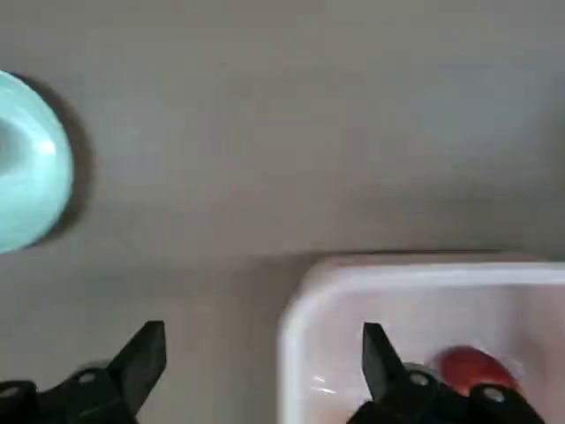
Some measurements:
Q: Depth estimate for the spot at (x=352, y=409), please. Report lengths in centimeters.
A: 43.0 cm
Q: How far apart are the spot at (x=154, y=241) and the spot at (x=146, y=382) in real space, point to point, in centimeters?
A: 29.8 cm
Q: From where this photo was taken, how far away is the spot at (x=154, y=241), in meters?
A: 0.401 m
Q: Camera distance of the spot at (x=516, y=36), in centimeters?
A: 37.2 cm
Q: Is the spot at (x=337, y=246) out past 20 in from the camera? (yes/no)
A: no
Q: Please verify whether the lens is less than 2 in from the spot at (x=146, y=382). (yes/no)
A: no
